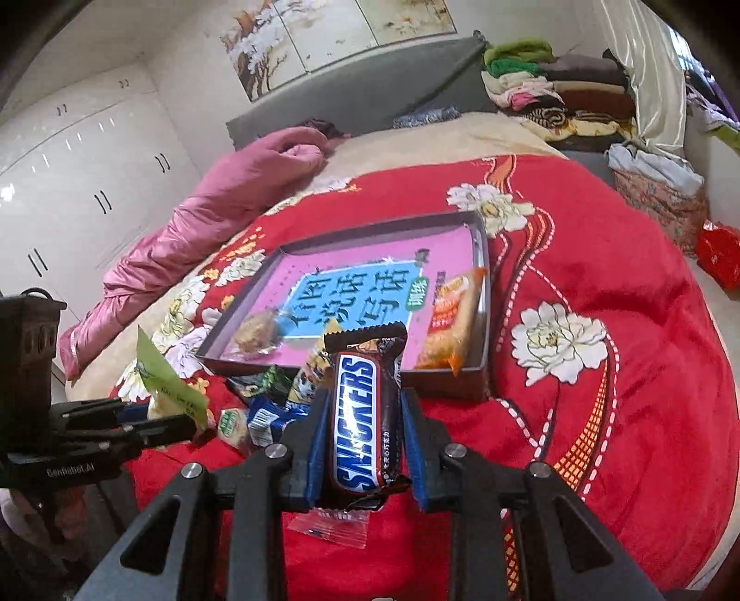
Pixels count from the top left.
The range from the camera to the spot at (235, 365) is 10.0 in.
From the lens, the spot at (595, 447) is about 4.6 in away.
Along the camera's viewing axis, the spot at (519, 182) is 15.5 in out.
Comparing how far the spot at (168, 144) and the spot at (459, 294) are from the camera, the nearer is the spot at (459, 294).
Between the spot at (481, 96) and the spot at (200, 147), the one closer to the camera is the spot at (481, 96).
The straight-line distance between the spot at (459, 294) and the spot at (595, 447) is 5.7 in.
